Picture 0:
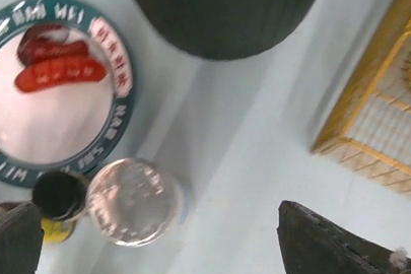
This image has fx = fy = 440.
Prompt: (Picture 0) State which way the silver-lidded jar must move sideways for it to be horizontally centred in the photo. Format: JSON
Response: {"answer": "right"}

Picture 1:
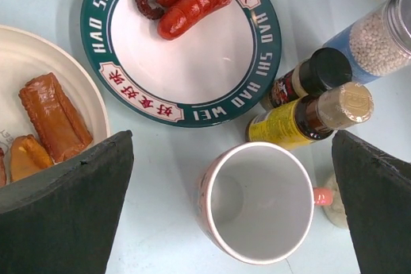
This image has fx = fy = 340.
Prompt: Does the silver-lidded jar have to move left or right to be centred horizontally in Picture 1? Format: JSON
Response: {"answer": "left"}

